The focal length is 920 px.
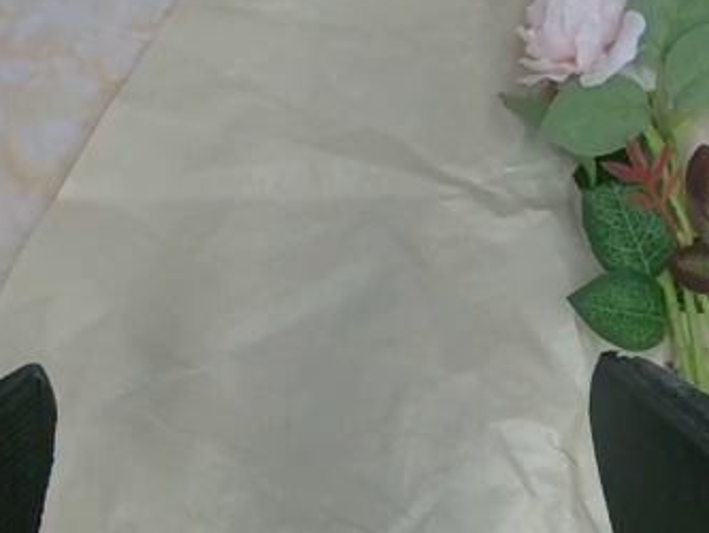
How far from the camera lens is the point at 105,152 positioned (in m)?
0.383

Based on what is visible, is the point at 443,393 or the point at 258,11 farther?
the point at 258,11

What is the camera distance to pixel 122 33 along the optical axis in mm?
397

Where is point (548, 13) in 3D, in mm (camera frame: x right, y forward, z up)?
(75, 357, 98)

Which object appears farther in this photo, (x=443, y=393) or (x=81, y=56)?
(x=81, y=56)

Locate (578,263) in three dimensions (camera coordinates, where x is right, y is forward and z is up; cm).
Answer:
(9.0, 37.5, 0.1)

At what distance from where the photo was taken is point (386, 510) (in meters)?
0.349

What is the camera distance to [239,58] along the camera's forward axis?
395 mm

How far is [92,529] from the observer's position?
34.5 centimetres

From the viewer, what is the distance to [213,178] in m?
0.382

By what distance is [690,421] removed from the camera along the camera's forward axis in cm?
11.6

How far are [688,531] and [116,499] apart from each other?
0.905 ft

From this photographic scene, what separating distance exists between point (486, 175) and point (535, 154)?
0.075 ft

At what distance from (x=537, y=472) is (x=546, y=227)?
99 mm

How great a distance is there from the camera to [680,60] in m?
0.351

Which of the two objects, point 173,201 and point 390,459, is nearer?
point 390,459

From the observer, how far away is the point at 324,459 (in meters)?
0.354

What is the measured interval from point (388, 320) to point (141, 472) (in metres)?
0.112

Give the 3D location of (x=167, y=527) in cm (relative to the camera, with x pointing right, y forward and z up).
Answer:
(-7.1, 34.5, -9.8)

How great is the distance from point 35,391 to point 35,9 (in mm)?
307

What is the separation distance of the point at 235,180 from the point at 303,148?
0.032 metres
